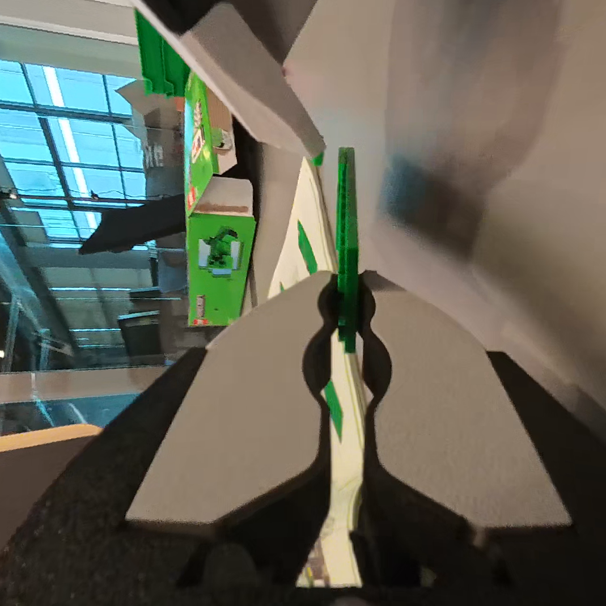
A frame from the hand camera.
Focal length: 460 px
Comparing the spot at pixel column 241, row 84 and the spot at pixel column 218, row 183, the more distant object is the spot at pixel column 218, row 183.
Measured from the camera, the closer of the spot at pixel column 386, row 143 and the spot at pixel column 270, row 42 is the spot at pixel column 270, row 42.
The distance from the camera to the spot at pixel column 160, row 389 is 3 in.
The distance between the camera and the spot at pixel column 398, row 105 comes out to 7 in.
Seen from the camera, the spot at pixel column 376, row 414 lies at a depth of 3 in.
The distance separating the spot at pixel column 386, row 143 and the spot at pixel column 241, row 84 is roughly 3 in.
